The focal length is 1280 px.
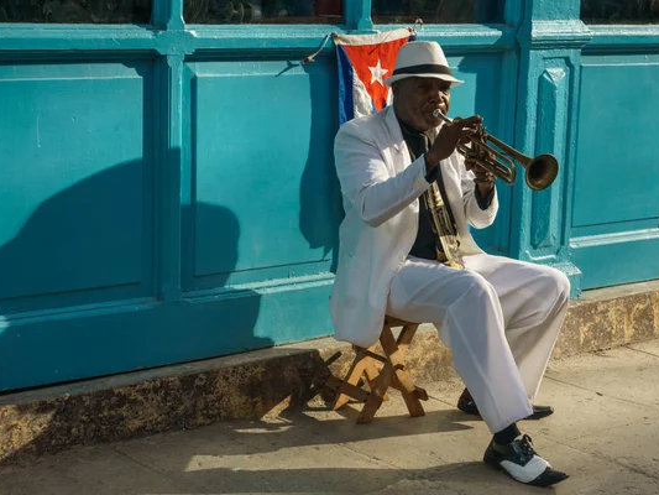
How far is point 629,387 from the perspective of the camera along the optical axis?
19.9 ft

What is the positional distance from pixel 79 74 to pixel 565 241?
2.90 m

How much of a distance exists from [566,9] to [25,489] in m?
3.63

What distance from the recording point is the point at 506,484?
4.83 m

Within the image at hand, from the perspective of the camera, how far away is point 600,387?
6060mm

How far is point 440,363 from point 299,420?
0.90 m

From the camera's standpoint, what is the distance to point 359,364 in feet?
18.0

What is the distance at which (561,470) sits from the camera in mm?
4994

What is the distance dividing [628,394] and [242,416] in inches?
73.3

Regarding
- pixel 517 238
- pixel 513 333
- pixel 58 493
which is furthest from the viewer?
pixel 517 238

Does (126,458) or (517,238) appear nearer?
(126,458)

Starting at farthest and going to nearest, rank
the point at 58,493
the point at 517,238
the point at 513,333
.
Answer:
the point at 517,238 > the point at 513,333 > the point at 58,493

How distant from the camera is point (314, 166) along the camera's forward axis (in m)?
5.71

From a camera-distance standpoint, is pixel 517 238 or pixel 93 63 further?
pixel 517 238

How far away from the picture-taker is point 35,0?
4.83 m

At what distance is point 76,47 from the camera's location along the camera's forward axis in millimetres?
4827

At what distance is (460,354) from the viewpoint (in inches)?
195

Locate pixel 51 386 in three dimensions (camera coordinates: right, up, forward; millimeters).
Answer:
(-1079, -539, 4969)

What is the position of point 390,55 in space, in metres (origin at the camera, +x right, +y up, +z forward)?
(0.28, 0.88, 5.86)

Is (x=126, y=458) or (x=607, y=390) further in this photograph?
(x=607, y=390)

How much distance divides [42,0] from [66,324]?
124 centimetres

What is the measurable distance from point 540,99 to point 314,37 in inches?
56.2

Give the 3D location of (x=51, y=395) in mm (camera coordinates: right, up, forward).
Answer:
(-1055, -560, 4860)
